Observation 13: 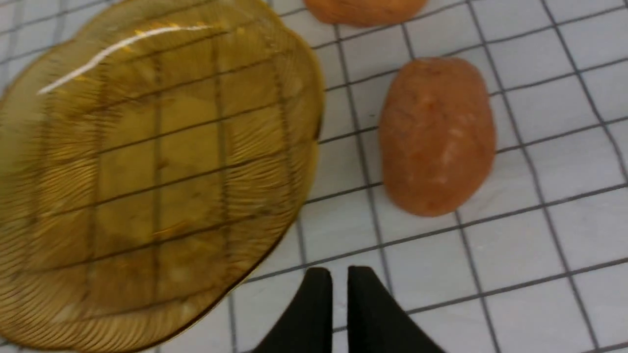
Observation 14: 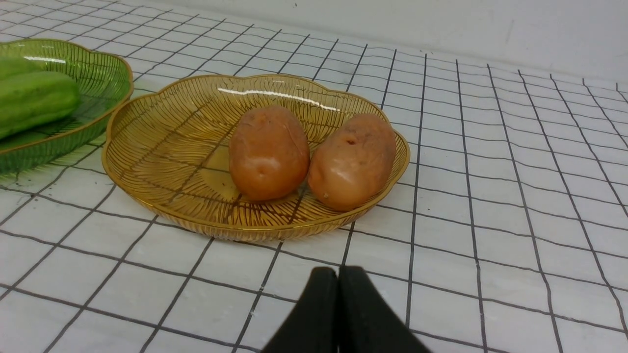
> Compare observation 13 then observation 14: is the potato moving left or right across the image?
Left
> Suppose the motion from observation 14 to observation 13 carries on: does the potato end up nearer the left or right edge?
Right
